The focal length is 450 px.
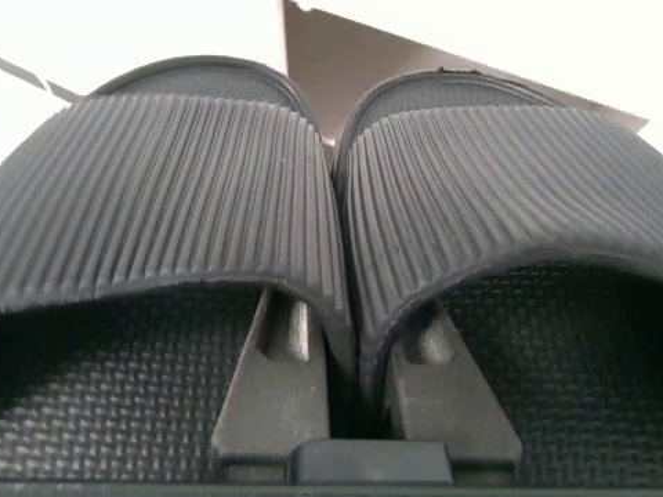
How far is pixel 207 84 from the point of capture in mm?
125

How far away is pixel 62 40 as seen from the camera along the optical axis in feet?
3.704

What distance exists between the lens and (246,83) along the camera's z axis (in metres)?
0.128

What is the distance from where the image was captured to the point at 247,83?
5.06 inches

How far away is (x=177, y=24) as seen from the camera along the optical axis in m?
0.868

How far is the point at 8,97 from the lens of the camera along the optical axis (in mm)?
1423

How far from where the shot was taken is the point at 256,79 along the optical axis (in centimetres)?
13.0

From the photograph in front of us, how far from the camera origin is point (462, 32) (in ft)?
1.967

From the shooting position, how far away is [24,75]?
4.666ft
